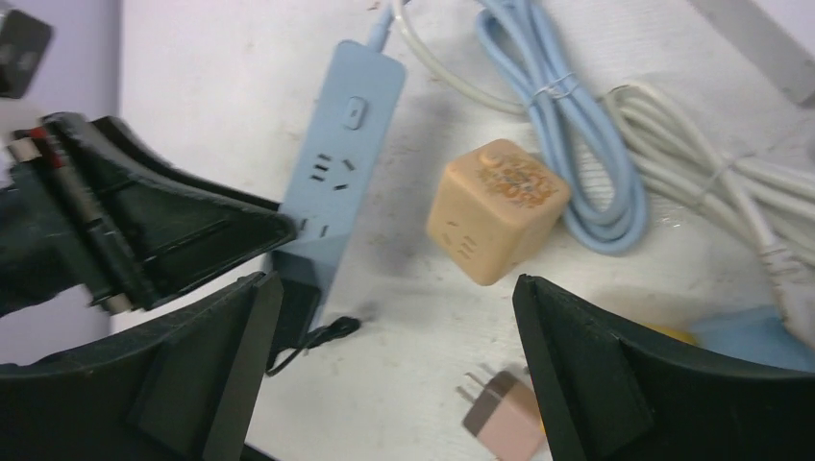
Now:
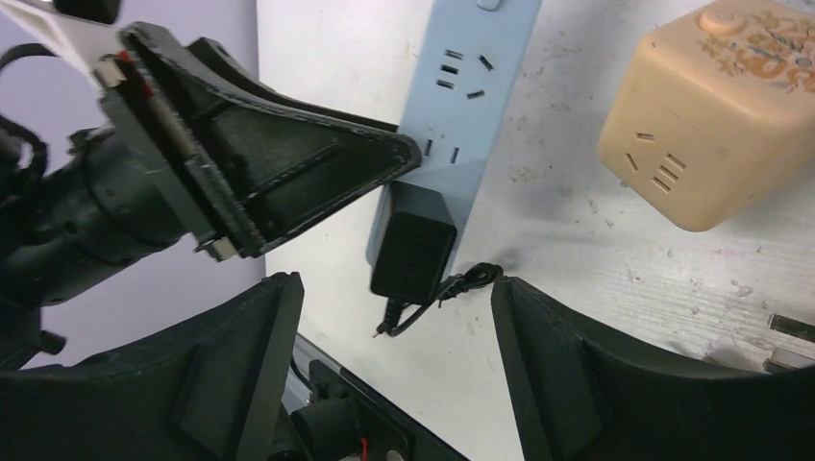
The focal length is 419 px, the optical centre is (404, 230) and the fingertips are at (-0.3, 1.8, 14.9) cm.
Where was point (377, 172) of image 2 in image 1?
[260, 243]
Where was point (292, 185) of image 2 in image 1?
[186, 251]
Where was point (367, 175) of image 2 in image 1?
[252, 244]
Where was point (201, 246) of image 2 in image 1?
[96, 301]
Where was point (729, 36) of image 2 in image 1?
[494, 169]
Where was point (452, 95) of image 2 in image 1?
[323, 186]
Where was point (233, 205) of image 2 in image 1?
[132, 266]
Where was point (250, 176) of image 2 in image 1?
[148, 241]
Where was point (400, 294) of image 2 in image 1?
[277, 339]
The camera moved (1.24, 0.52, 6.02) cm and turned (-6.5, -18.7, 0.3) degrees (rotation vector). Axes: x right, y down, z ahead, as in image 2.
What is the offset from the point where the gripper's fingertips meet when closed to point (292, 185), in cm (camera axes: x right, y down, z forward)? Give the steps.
In image 1: (186, 251)
Lens distortion: small
Without the rotation = (186, 251) rotated by (6.5, 18.7, -0.3) degrees = (339, 204)
Disparity in x = 339 - 292 = 47 px
Pixels from centre = 339 - 404 = -65 px
Depth = (focal length * move right - pixels from centre * move ahead) / disparity = (419 * 1.24 - (-65) * 6.02) / 47 = (519.56 - (-391.3)) / 47 = 910.86 / 47 = 19.4 cm
Right of the camera = (x - centre x) * depth / focal length = (292 - 404) * 19.4 / 419 = -5.2 cm
Down from the camera = (y - centre y) * depth / focal length = (185 - 230) * 19.4 / 419 = -2.1 cm
Offset = (right, down, depth) - fingertips = (-5.2, -2.1, 19.4) - (-0.3, 1.8, 14.9) = (-4.9, -3.9, 4.5) cm
Would closing now pinch that exact spot? no
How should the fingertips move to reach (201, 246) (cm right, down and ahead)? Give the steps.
In image 1: (96, 301)
Lens distortion: small
Without the rotation = (96, 301) rotated by (6.5, 18.7, -0.3) degrees = (273, 246)
Disparity in x = 273 - 201 = 72 px
Pixels from centre = 273 - 404 = -131 px
Depth = (focal length * move right - pixels from centre * move ahead) / disparity = (419 * 1.24 - (-131) * 6.02) / 72 = (519.56 - (-788.62)) / 72 = 1308.18 / 72 = 18.2 cm
Right of the camera = (x - centre x) * depth / focal length = (201 - 404) * 18.2 / 419 = -8.8 cm
Down from the camera = (y - centre y) * depth / focal length = (246 - 230) * 18.2 / 419 = 0.7 cm
Offset = (right, down, depth) - fingertips = (-8.8, 0.7, 18.2) - (-0.3, 1.8, 14.9) = (-8.5, -1.1, 3.3) cm
Would closing now pinch that exact spot? no
